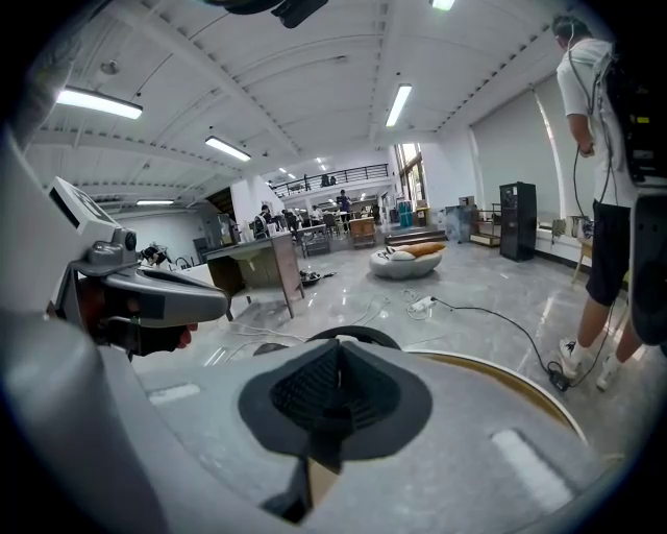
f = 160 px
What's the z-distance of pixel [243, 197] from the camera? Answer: 445.2 cm
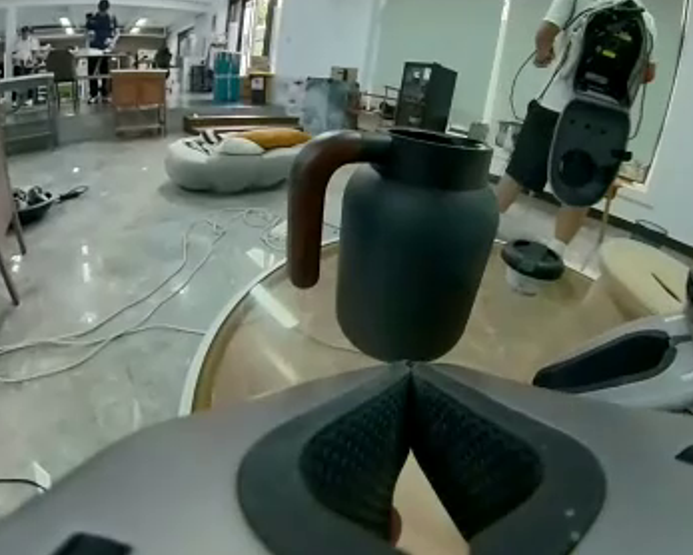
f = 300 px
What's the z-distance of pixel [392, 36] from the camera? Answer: 305.7 cm
